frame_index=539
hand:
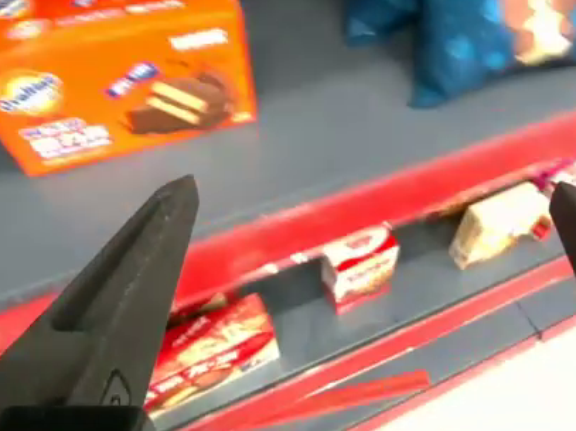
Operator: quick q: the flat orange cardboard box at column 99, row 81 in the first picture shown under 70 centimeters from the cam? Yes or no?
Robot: yes
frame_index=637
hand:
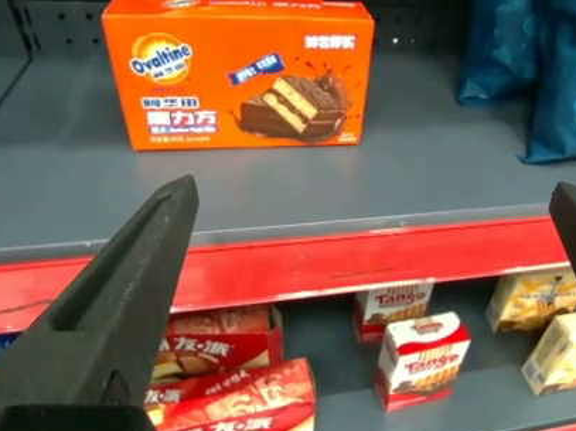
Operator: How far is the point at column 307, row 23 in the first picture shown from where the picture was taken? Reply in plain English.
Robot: The depth is 48.3 centimeters.
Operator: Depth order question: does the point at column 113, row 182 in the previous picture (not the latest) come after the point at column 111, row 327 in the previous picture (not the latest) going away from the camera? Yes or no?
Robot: yes
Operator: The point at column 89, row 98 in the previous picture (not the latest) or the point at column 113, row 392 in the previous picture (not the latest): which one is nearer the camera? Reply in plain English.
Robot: Looks like the point at column 113, row 392 in the previous picture (not the latest).
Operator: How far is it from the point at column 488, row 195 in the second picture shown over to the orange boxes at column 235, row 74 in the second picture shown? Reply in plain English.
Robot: My estimate is 20.3 centimeters.
